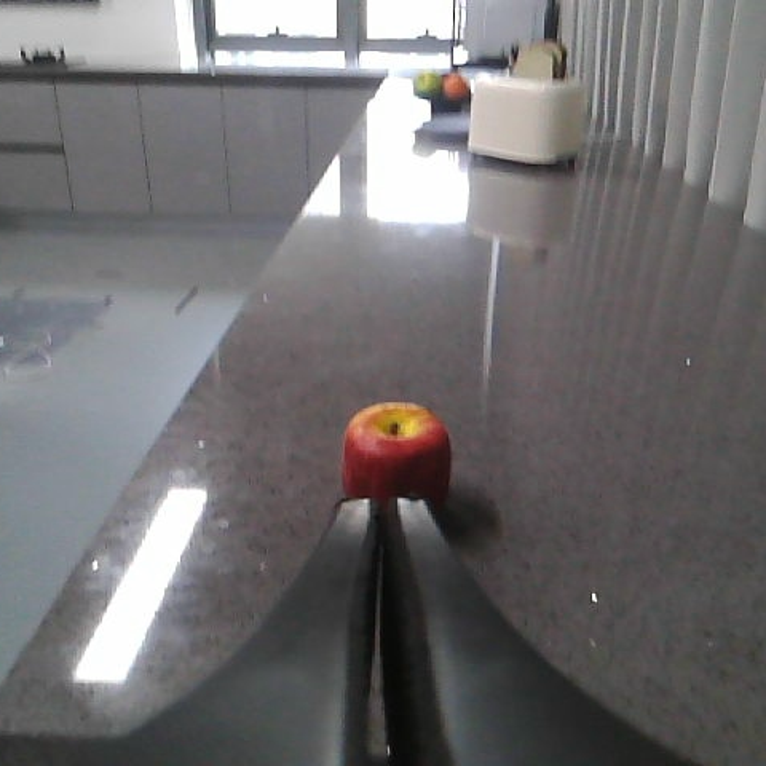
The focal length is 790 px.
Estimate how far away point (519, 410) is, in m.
0.612
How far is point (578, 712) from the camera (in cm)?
7.4
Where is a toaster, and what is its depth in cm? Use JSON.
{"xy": [529, 117], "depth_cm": 153.6}
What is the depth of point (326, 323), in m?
0.783
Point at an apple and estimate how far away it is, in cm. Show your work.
Location: (398, 454)
Edges: (342, 453), (450, 453)
Span in the image = 450 - 342 = 108 px
Real span ≈ 6.4 cm
Depth = focal length * real span / span in the image = 790 * 6.4 / 108 = 46.8 cm
